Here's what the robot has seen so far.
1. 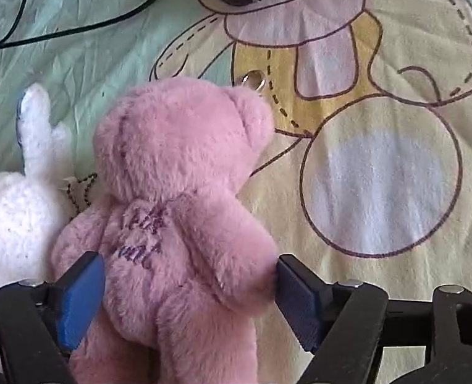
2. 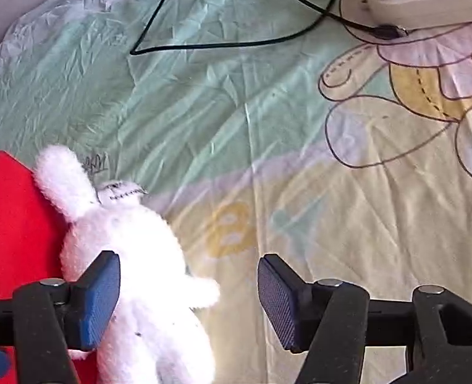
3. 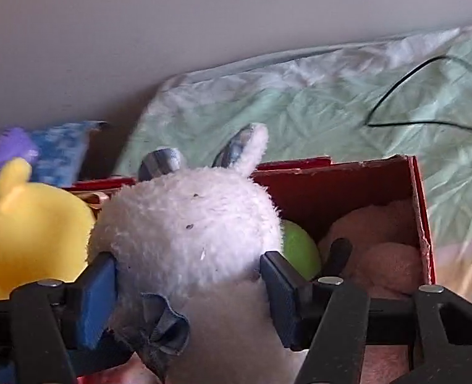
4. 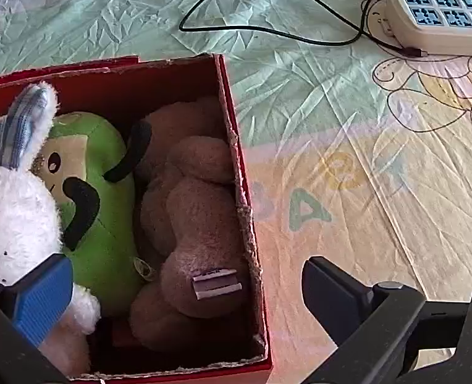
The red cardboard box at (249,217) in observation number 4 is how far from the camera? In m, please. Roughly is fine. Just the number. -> 0.21
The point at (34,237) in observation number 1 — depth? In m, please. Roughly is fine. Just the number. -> 0.19
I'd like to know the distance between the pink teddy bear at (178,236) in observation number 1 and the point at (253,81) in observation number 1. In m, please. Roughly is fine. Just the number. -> 0.09
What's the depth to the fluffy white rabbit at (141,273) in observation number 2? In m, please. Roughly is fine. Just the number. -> 0.26
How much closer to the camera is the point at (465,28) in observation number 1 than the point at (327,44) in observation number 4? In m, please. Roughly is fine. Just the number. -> 0.30
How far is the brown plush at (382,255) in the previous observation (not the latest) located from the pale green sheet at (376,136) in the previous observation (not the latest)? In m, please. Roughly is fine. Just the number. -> 0.27
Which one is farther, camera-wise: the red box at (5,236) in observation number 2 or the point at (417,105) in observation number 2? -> point at (417,105) in observation number 2
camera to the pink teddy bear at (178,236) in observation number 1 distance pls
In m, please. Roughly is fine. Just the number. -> 0.16
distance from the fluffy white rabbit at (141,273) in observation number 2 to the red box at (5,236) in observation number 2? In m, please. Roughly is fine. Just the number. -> 0.08
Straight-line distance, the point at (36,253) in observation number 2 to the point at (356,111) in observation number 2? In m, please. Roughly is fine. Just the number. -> 0.23
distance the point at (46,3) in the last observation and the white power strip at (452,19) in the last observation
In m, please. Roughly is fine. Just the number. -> 0.49
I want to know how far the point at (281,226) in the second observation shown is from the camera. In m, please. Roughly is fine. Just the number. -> 0.29
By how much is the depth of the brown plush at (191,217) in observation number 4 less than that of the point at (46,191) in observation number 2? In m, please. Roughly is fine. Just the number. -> 0.04
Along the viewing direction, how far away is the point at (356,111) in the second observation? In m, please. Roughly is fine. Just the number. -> 0.30
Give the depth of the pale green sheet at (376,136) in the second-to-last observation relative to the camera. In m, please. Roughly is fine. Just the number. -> 0.47
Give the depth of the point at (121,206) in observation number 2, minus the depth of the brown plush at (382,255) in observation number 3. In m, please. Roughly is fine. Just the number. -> 0.05
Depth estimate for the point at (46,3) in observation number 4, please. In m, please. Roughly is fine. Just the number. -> 0.52
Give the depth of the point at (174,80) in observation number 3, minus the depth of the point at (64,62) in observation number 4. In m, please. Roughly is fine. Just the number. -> 0.22
